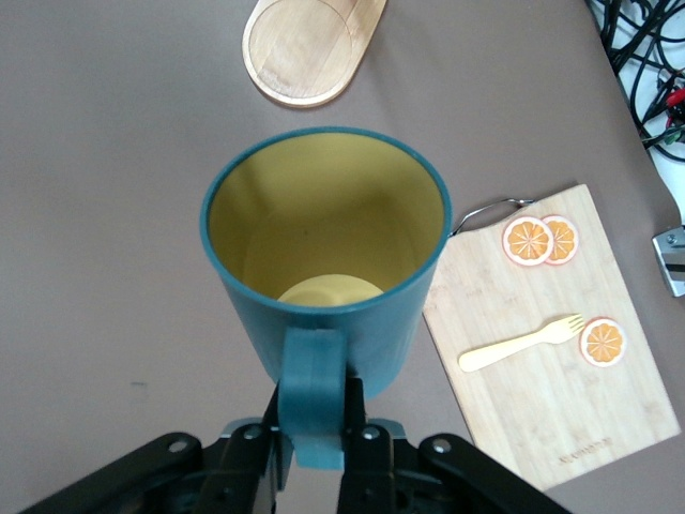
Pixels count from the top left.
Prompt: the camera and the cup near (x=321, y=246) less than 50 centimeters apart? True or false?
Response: true

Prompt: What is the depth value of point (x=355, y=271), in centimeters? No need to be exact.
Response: 22 centimeters

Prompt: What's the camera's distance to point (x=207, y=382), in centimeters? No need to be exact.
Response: 50 centimeters

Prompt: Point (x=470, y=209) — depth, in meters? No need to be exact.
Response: 0.50 meters

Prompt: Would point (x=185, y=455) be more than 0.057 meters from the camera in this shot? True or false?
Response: true

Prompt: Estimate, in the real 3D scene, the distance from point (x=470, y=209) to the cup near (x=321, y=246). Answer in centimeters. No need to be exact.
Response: 34 centimeters

